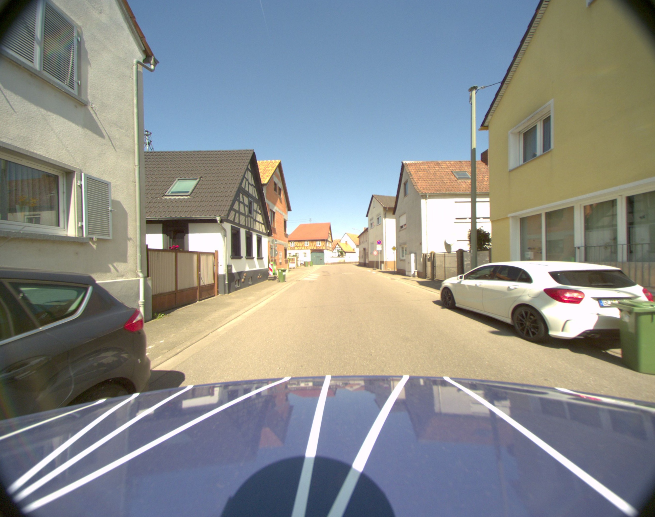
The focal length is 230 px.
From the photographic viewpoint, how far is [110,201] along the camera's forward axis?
4.86m

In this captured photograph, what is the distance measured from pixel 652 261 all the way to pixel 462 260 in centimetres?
650

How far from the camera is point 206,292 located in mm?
8980

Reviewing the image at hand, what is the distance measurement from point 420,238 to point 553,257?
9.73m

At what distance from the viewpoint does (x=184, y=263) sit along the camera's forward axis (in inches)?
302

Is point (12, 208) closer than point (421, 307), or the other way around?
point (12, 208)

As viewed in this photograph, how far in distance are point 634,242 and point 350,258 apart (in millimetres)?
61130

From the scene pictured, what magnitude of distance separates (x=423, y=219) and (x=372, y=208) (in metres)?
18.3

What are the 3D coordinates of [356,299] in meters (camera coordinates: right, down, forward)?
(1.07, 1.49, 8.99)

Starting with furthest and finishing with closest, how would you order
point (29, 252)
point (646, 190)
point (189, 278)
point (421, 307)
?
point (189, 278) > point (421, 307) > point (646, 190) > point (29, 252)

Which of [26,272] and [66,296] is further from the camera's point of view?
[26,272]

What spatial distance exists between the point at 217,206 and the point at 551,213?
1168 cm

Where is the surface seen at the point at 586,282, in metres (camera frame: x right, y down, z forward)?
(4.28, 0.36, 3.82)

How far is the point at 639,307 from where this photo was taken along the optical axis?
356 cm

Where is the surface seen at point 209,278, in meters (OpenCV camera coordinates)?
(-4.78, 0.68, 9.23)

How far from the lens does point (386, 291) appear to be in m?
11.1

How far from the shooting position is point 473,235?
9.47m

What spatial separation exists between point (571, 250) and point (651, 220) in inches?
68.3

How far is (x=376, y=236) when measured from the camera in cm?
3186

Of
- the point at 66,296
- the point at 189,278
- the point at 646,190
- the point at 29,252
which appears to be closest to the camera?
the point at 66,296

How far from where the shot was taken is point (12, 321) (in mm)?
1446

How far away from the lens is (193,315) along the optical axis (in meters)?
7.04

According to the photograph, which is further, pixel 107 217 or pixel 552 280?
pixel 107 217
